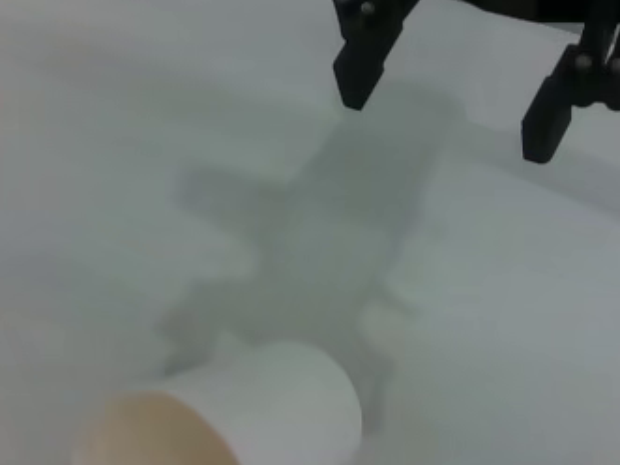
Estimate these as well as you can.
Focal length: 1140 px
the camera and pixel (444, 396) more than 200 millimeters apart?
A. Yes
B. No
A
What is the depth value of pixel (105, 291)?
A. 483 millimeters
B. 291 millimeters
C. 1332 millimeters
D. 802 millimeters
A
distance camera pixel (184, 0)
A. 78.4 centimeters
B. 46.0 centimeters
A
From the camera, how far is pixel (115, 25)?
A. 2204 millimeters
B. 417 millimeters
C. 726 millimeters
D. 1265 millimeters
C
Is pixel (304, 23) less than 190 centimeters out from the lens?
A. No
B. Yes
B
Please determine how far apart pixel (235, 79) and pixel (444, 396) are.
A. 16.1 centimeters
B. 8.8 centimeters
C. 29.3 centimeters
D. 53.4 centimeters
C
